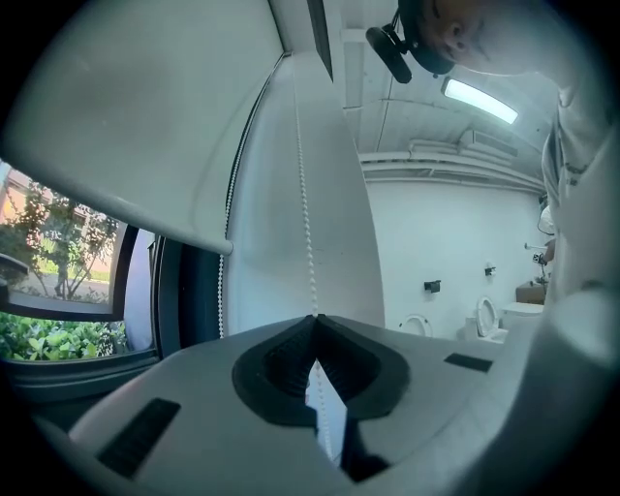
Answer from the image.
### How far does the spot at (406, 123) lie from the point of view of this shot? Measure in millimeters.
The camera is 1203 mm from the spot at (406, 123).

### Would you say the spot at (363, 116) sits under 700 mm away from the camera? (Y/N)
N.

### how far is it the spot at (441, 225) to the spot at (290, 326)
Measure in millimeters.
I'd say 2268 mm.

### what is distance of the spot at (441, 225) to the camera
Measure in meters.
I'd estimate 1.538 m.

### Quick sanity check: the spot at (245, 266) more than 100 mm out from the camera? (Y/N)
Y.

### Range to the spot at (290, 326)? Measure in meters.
It's roughly 0.092 m from the lens.

